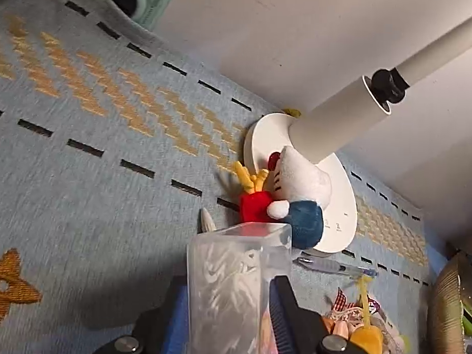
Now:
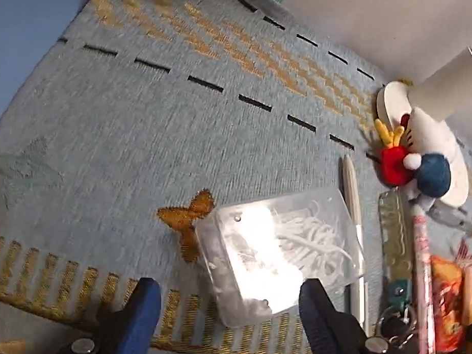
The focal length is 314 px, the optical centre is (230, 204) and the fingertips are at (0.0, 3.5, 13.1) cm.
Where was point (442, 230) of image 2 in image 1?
[316, 279]
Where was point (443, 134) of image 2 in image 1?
[319, 177]
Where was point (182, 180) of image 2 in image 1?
out of view
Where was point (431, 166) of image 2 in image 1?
[301, 214]
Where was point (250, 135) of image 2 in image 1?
[70, 187]
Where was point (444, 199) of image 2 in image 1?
[318, 248]
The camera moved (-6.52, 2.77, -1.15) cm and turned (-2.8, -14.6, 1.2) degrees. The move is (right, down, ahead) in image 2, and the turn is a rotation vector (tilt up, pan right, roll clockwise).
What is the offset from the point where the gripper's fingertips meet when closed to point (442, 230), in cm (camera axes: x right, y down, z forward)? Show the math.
Match in image 1: (316, 279)
Lens distortion: noticeable, but triangulation still works here
Without the rotation = (316, 279) rotated by (2.8, 14.6, -1.2) degrees = (411, 267)
Disparity in y = 267 − 230 = 37 px
Pixels from centre = 267 − 204 = 63 px
Depth = (focal length × move down − pixels from centre × move ahead) ÷ disparity = (314 × 2.77 − 63 × (-1.15)) ÷ 37 = (869.78 − (-72.45)) ÷ 37 = 942.23 ÷ 37 = 25.5 cm
Right of the camera ≈ 20.7 cm
Down from the camera ≈ 2.6 cm
From the fingertips = (right, down, depth) − fingertips = (20.7, 2.6, 25.5) − (0.0, 3.5, 13.1) = (20.7, -0.9, 12.4) cm
Would the fingertips close on that exact spot? no
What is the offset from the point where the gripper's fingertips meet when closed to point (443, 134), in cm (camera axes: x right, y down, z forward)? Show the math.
Match in image 1: (319, 177)
Lens distortion: too large to triangulate
Depth by eye ≈ 22.8 cm
Right of the camera ≈ 19.1 cm
Down from the camera ≈ -6.2 cm
From the fingertips = (right, down, depth) − fingertips = (19.1, -6.2, 22.8) − (0.0, 3.5, 13.1) = (19.1, -9.7, 9.7) cm
Would the fingertips close on that exact spot? no
